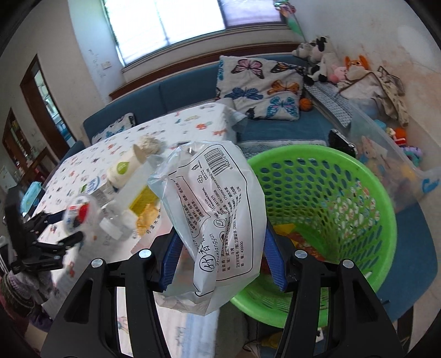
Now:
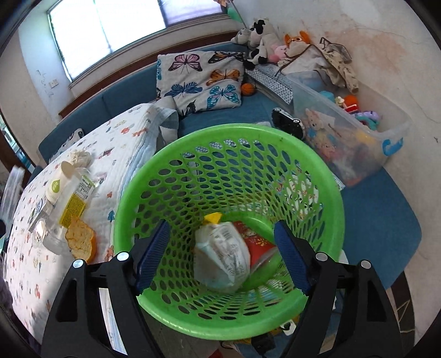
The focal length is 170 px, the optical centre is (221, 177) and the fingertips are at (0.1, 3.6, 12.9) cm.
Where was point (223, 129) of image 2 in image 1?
[311, 149]
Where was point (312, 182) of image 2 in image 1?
[371, 208]
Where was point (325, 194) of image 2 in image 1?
[385, 222]
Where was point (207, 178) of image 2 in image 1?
[283, 188]
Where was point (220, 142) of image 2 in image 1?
[306, 159]
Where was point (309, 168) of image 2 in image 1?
[375, 197]
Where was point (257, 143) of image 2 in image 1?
[336, 167]
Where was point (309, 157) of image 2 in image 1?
[377, 187]
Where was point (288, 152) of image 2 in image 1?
[360, 180]
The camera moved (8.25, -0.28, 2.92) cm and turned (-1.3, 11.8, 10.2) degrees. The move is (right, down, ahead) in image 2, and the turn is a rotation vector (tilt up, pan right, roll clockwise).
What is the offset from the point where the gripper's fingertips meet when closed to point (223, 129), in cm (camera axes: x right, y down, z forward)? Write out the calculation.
In image 1: (311, 149)
Lens distortion: too large to triangulate
Depth ≈ 24.9 cm
Right of the camera ≈ 0.2 cm
Down from the camera ≈ -7.2 cm
From the fingertips = (right, down, depth) − fingertips = (0.2, -7.2, 24.9) − (0.1, 3.6, 12.9) = (0.1, -10.8, 12.0) cm
Is that point where the fingertips would close? no
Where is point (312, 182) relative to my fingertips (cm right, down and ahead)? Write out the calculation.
In image 1: (371, 208)
Lens distortion: too large to triangulate
Depth ≈ 18.7 cm
Right of the camera ≈ 11.0 cm
Down from the camera ≈ 0.6 cm
From the fingertips = (right, down, depth) − fingertips = (11.0, 0.6, 18.7) − (0.1, 3.6, 12.9) = (10.9, -3.0, 5.8) cm
Is that point where the fingertips would close? no
